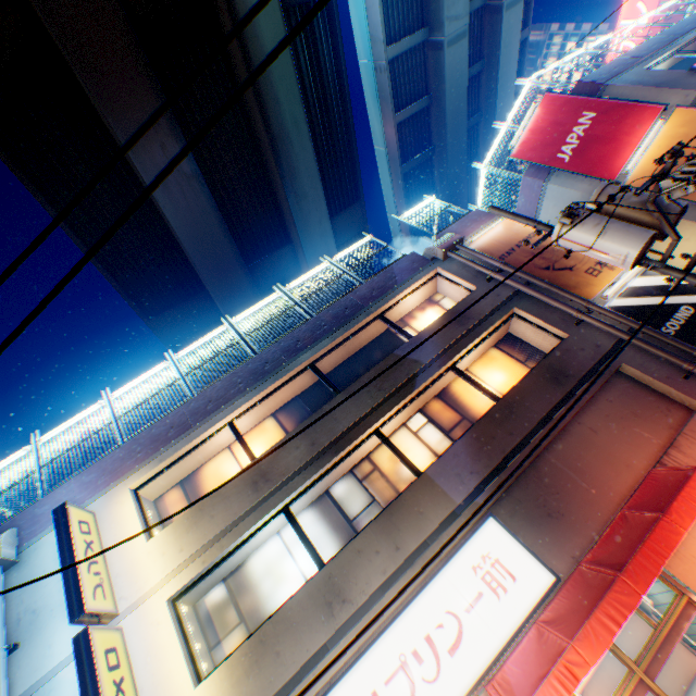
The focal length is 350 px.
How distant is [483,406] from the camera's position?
966cm

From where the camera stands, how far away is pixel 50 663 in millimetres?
6660

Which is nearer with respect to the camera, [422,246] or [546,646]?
[546,646]

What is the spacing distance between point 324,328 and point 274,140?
1361 centimetres

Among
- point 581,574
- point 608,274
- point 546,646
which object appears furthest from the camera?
point 608,274

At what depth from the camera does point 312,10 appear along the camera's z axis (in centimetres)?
181

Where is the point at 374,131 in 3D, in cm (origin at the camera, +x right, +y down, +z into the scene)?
(194, -1576, 2528)

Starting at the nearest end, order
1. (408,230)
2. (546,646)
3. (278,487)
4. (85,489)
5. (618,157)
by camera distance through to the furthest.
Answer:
(546,646)
(278,487)
(85,489)
(618,157)
(408,230)

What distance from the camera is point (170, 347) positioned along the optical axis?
920 inches

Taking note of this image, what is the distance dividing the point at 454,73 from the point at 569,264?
62.6 ft

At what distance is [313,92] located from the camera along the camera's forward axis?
20469mm

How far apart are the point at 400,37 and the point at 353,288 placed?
18.7m

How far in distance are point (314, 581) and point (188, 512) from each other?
11.1ft

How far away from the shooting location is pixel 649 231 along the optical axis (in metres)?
6.59

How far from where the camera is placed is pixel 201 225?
1898 cm

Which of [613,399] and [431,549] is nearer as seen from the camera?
[431,549]

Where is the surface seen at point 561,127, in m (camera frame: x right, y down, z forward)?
(8.54, -8.80, 13.91)

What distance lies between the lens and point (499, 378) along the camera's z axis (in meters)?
10.1

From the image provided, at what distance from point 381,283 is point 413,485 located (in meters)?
6.98

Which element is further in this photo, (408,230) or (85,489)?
(408,230)

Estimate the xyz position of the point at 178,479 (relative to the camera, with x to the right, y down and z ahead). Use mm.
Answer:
(-4738, 3671, 9750)

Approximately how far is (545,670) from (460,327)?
7.42 meters

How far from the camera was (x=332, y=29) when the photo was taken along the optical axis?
1952 centimetres
